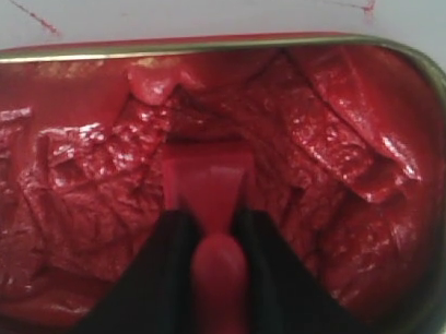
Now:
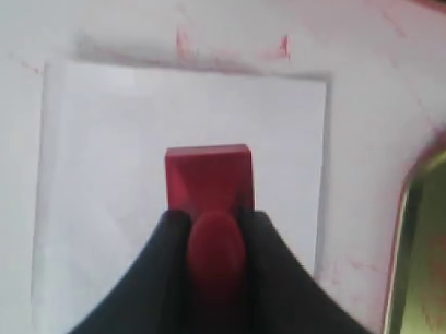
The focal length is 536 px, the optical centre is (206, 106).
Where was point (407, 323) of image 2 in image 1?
out of view
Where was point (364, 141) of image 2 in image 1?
out of view
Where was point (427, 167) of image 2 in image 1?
out of view
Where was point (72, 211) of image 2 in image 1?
out of view
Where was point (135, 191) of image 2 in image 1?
out of view
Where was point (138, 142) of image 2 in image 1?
out of view
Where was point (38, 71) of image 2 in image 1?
out of view
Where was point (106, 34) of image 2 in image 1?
out of view
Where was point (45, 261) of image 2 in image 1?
out of view
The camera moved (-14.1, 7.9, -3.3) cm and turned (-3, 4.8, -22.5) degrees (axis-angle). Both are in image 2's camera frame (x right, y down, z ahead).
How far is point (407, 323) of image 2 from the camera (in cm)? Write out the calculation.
Same point in image 1: out of view, so can't triangulate
Estimated depth: about 22.4 cm
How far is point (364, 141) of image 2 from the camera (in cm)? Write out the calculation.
Same point in image 1: out of view, so can't triangulate
Estimated depth: about 20.6 cm
